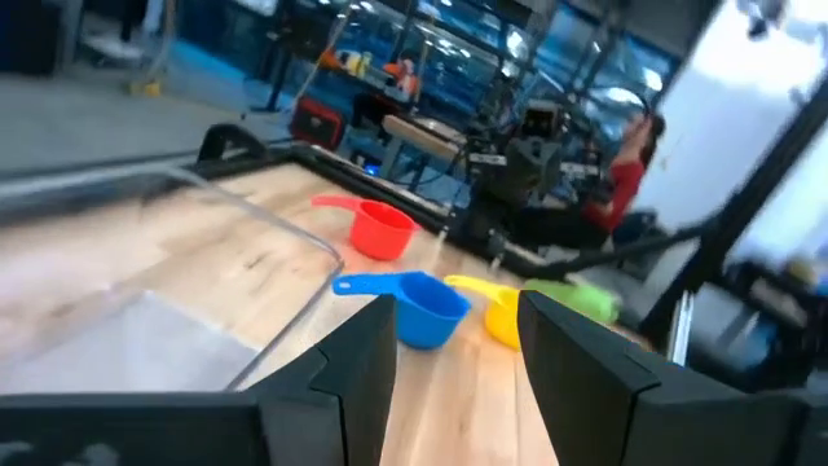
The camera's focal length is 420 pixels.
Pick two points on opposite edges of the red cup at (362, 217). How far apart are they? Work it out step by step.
True size ≈ 6.6 cm
Edges: (349, 239), (374, 200)
Apparent size = √((374 - 349)² + (239 - 200)²) = 46 px
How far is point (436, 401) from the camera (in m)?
0.36
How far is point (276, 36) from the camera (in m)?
3.70
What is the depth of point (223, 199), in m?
0.52
